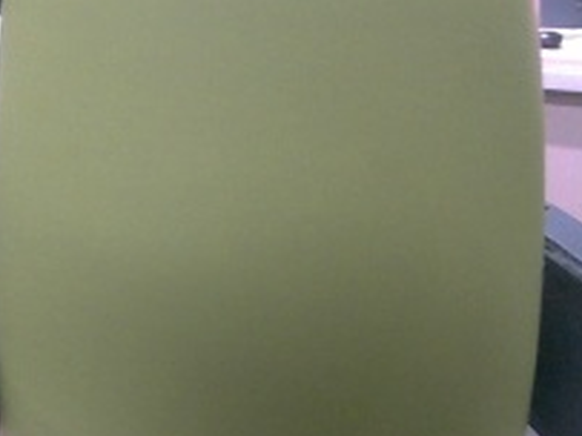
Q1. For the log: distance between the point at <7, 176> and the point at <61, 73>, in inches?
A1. 0.5 inches

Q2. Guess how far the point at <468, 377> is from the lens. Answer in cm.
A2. 6.7 centimetres

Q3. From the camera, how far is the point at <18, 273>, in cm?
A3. 6.4 centimetres

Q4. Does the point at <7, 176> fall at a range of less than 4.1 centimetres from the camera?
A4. nope

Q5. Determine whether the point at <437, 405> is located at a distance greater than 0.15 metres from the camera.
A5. nope

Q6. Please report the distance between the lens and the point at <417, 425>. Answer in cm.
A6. 6.6 centimetres

